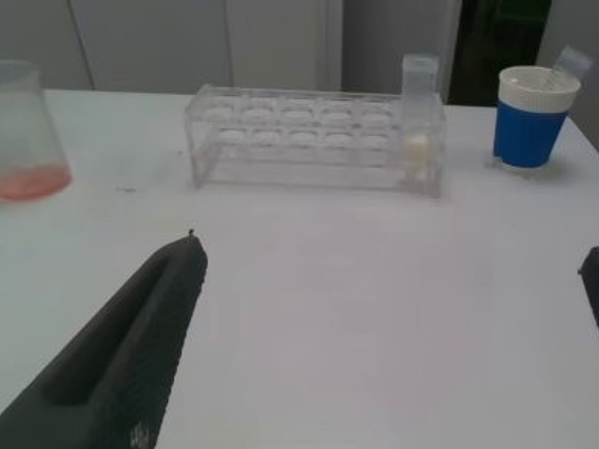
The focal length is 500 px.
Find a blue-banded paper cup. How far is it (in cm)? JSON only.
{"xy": [537, 90], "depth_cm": 46.0}
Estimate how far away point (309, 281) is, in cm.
37.9
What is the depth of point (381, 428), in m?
0.28
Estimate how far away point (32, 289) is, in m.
0.36
